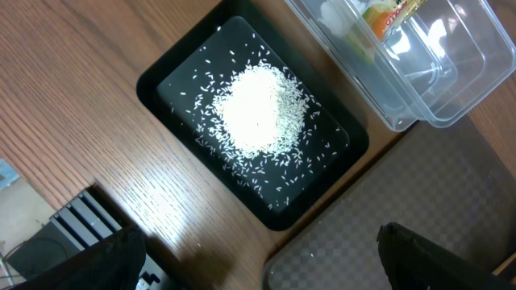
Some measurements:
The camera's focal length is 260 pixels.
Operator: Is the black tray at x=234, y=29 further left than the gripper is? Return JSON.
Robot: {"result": true}
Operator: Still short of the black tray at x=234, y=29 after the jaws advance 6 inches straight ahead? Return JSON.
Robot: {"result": true}
